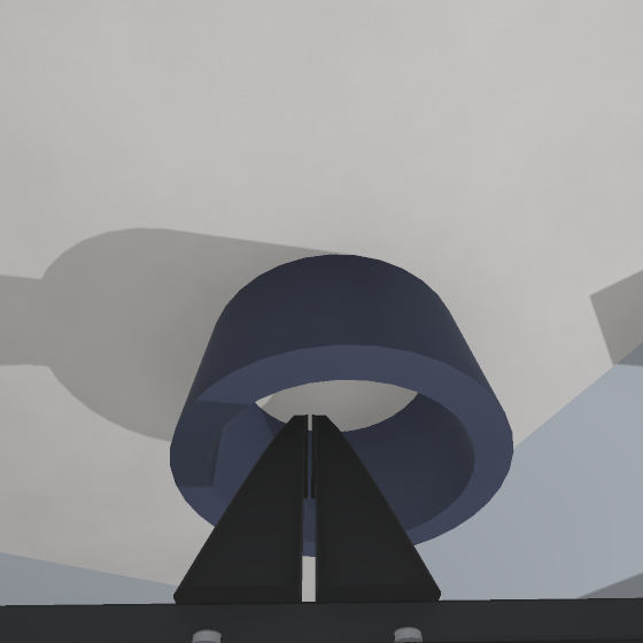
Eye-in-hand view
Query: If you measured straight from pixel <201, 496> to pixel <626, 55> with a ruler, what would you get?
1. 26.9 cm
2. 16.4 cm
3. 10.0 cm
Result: 2.
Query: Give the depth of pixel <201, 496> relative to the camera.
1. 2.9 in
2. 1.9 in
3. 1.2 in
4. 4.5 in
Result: 4.
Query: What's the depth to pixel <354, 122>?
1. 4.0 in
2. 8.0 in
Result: 1.
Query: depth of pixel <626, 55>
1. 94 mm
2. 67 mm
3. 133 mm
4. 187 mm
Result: 1.
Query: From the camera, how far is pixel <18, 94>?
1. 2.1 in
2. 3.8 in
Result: 2.
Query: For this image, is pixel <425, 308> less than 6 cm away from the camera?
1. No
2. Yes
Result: 1.
